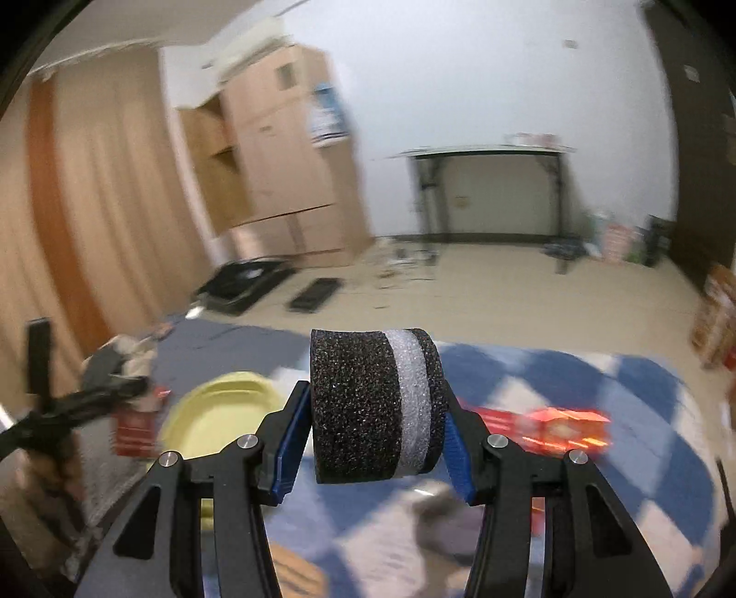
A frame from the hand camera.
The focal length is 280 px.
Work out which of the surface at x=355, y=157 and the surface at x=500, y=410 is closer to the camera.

surface at x=500, y=410

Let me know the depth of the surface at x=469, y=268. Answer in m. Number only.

1.61

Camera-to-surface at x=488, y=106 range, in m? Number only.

1.33

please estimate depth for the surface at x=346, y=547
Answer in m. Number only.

0.24

